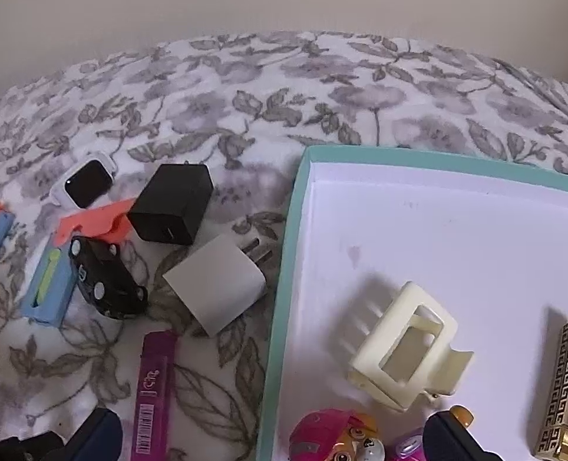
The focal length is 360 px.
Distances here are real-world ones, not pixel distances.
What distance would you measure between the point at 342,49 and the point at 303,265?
294 millimetres

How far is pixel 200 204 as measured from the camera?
23.8 centimetres

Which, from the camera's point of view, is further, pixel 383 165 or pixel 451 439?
pixel 383 165

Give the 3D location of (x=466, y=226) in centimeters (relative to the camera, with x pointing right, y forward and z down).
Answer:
(11.7, 21.4, -0.7)

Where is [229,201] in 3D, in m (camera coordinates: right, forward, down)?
(-0.038, 0.251, -0.021)

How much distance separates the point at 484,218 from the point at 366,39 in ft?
0.944

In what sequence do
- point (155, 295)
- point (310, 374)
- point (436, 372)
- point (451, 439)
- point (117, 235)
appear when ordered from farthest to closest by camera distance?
1. point (117, 235)
2. point (155, 295)
3. point (310, 374)
4. point (436, 372)
5. point (451, 439)

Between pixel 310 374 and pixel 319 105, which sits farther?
pixel 319 105

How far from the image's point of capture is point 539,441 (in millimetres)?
128

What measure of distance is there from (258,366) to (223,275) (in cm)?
5.1

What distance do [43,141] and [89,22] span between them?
0.258 m

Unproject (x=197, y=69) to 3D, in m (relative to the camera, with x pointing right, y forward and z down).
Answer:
(-0.097, 0.391, -0.195)

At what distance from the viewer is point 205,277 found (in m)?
0.186

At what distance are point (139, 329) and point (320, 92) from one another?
25.6 cm

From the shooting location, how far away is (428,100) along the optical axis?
1.001ft

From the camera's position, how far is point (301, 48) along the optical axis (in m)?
0.391

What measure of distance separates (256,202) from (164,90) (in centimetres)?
22.1

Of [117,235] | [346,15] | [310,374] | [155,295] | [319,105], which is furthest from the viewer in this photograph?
[346,15]

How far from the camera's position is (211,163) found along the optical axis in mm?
277

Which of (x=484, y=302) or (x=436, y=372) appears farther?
(x=484, y=302)

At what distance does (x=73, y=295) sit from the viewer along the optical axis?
21.9 centimetres

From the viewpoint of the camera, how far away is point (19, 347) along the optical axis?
0.200 metres

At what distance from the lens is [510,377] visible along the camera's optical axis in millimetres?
154
